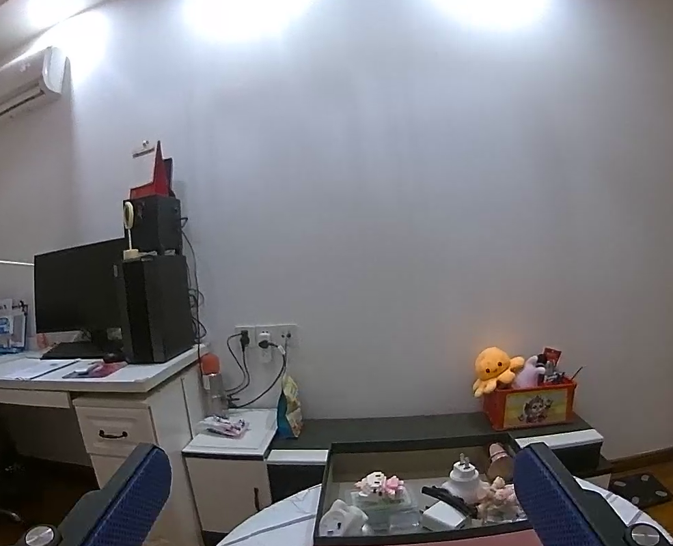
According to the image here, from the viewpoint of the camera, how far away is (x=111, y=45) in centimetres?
162.3

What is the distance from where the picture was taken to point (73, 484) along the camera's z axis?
1614 millimetres

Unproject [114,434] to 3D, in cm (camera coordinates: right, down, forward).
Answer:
(-67.8, 47.0, 108.0)

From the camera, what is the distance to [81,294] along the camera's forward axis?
1477mm

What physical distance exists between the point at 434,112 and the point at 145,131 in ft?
3.872

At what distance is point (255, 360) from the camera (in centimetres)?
156.8

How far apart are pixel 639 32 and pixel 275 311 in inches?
86.53

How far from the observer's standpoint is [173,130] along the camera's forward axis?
5.235ft

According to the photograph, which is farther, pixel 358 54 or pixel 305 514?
pixel 358 54

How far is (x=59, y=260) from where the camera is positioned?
1490mm

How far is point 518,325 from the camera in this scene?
149.4 centimetres

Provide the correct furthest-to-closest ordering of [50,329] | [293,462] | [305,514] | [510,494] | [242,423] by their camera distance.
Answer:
1. [50,329]
2. [242,423]
3. [293,462]
4. [305,514]
5. [510,494]

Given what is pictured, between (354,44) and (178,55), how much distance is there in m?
0.761

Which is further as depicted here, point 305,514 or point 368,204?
point 368,204

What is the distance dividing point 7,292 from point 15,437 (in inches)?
33.49

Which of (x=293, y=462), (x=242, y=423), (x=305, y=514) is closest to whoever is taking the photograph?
(x=305, y=514)

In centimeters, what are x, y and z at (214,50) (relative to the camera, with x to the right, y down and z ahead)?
(-51.6, -97.3, 157.9)

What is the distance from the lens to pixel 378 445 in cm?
56.4

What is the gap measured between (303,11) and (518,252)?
1323 millimetres

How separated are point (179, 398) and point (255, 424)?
303 millimetres

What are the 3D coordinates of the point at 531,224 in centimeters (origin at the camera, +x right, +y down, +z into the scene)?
(74.1, -20.3, 148.3)

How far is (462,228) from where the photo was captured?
1.503 m

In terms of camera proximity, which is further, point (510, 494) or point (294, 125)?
point (294, 125)
